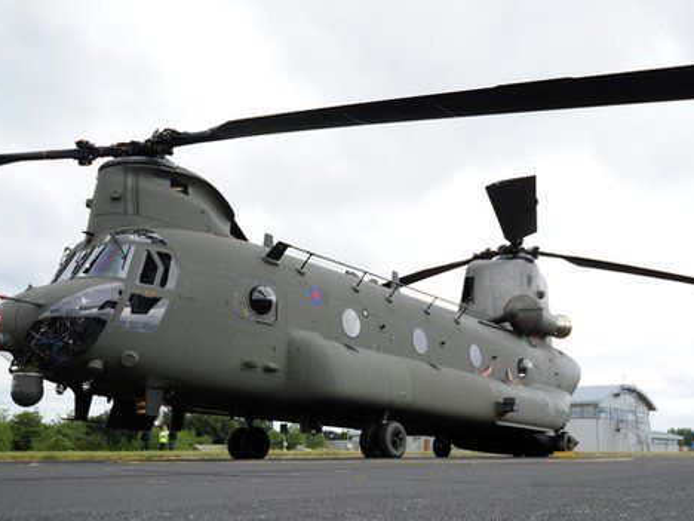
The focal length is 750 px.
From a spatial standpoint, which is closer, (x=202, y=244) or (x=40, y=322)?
(x=40, y=322)

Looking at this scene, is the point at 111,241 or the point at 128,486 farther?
the point at 111,241

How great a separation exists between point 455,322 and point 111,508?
57.2 feet

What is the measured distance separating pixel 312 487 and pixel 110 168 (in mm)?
10873

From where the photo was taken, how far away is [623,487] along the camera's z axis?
6.61 m

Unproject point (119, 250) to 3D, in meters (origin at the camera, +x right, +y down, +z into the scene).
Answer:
(-4.22, -0.19, 13.74)

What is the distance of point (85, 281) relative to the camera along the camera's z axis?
1312 centimetres

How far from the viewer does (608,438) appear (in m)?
64.1

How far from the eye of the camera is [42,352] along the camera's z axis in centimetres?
1252

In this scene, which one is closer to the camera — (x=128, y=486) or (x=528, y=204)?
(x=128, y=486)

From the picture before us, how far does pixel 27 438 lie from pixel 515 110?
65.0m

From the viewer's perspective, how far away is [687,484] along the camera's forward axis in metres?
6.99

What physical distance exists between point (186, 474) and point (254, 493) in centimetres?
277

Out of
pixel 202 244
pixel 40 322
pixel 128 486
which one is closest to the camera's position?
pixel 128 486

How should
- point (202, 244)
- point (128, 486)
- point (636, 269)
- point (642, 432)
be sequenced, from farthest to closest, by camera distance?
1. point (642, 432)
2. point (636, 269)
3. point (202, 244)
4. point (128, 486)

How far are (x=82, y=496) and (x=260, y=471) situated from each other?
3.92m

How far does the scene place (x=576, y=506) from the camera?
4.93 m

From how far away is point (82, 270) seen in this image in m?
13.8

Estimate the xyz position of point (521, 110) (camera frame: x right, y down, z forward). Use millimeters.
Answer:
(2170, -1866, 9325)

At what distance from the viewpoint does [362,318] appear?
58.3 ft

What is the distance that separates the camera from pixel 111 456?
46.0 ft

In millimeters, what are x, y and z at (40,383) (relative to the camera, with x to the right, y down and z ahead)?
(-5222, 2099, 12629)

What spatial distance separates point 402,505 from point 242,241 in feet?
38.8
